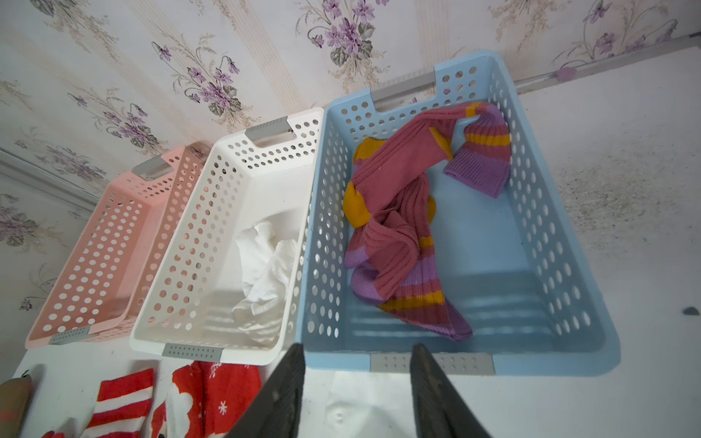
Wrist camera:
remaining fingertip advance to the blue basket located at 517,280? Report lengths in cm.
12.4 centimetres

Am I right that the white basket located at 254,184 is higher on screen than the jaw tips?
Yes

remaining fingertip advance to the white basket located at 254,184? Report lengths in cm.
36.8 centimetres

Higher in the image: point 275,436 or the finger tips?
The finger tips

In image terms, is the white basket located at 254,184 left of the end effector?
Yes

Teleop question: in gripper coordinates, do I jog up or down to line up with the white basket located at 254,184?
Down

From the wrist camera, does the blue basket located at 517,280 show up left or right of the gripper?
Right

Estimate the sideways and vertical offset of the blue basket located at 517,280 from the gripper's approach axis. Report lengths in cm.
15.6 centimetres right, then 6.8 centimetres down

